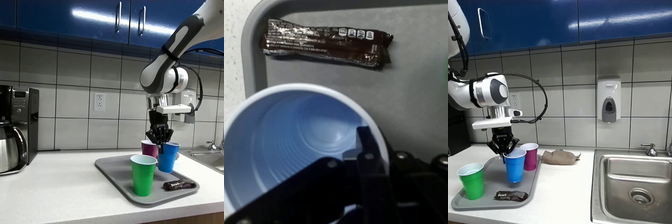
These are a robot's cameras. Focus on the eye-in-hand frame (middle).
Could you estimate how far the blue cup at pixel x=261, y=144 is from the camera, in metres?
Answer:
It's about 0.184 metres away.
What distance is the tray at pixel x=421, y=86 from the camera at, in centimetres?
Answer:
The tray at pixel x=421, y=86 sits about 28.0 centimetres away.
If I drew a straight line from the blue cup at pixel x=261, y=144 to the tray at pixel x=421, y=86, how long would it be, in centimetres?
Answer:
Around 17.7 centimetres, point to point.
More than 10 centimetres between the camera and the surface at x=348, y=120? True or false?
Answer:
true
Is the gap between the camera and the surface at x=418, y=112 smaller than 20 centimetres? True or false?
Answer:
false
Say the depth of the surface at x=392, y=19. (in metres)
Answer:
Its depth is about 0.270 metres.
